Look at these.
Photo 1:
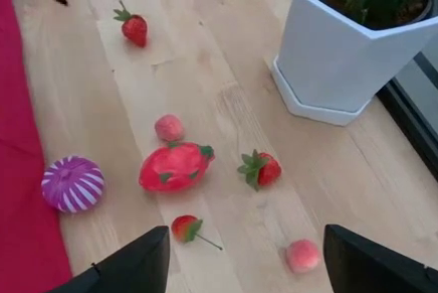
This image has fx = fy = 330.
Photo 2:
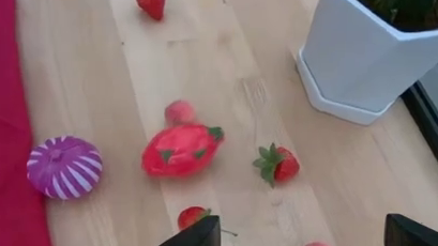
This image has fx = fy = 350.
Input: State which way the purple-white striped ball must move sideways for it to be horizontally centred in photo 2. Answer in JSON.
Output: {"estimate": "right"}
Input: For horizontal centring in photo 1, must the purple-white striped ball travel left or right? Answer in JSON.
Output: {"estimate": "right"}
